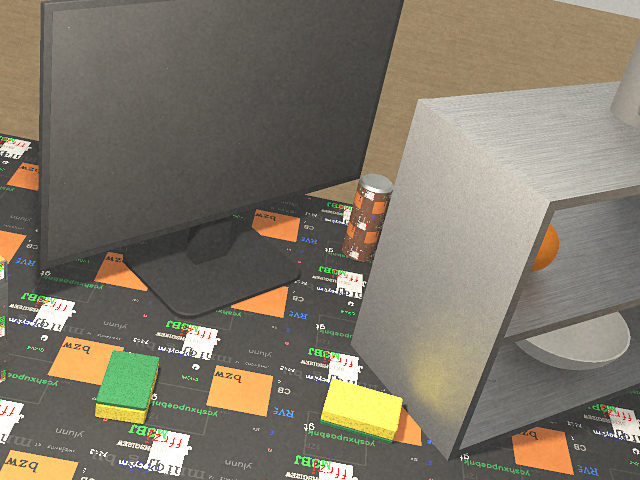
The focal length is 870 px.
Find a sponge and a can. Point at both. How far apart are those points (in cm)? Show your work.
Sponge: pixel (362, 411), depth ~ 105.6 cm
Can: pixel (367, 217), depth ~ 131.2 cm
Difference across the image ~ 24.2 cm
Depth difference = 131.2 - 105.6 = 25.6 cm
Straight-line distance = sqrt(difference across the image**2 + depth difference**2) = sqrt(24.2**2 + 25.6**2) = 35.2 cm
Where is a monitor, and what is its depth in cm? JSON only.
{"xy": [199, 131], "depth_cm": 110.8}
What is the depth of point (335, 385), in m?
1.085
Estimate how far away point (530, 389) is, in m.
1.168
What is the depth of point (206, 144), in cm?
112.8
